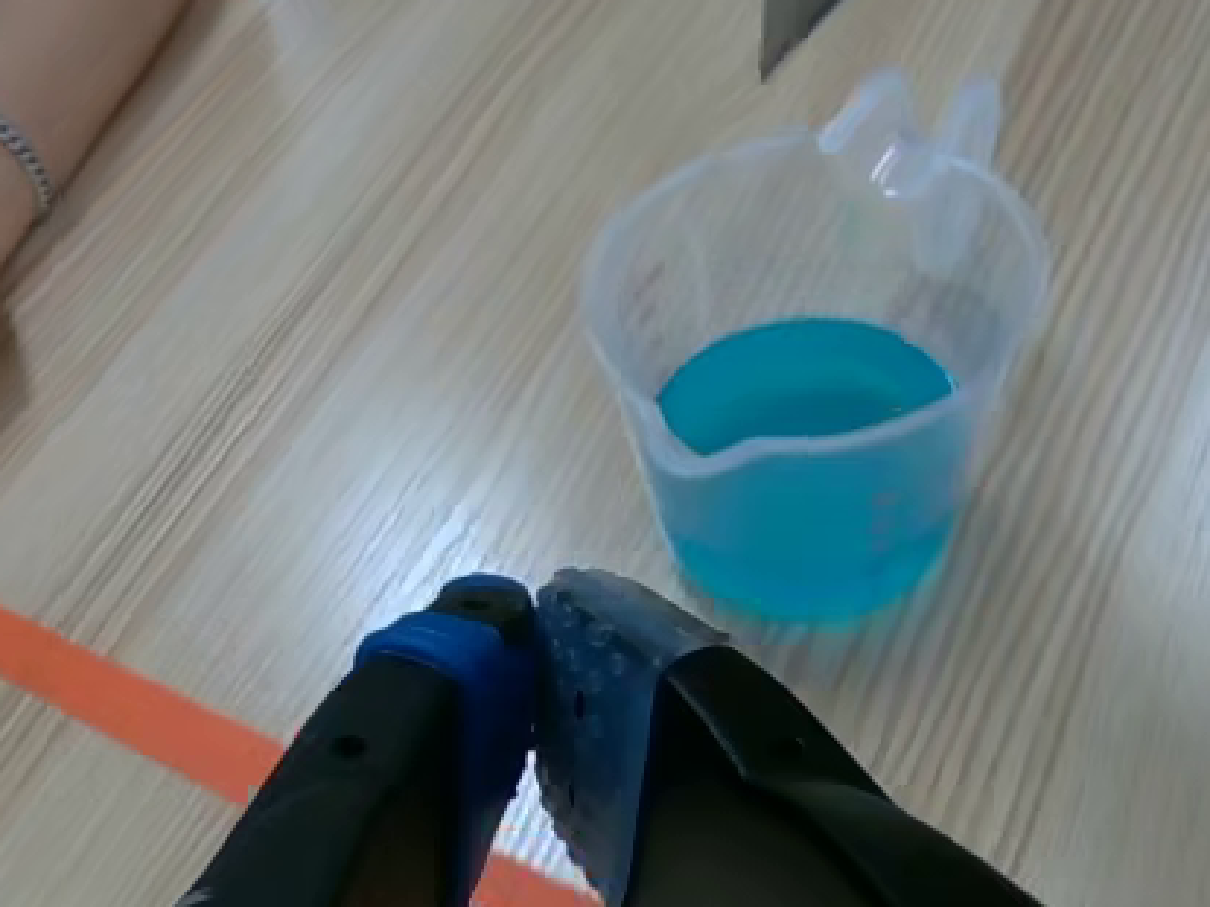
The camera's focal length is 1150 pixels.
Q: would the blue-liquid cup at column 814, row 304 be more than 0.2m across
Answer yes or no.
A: No
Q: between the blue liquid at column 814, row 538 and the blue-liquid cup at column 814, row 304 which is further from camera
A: The blue-liquid cup
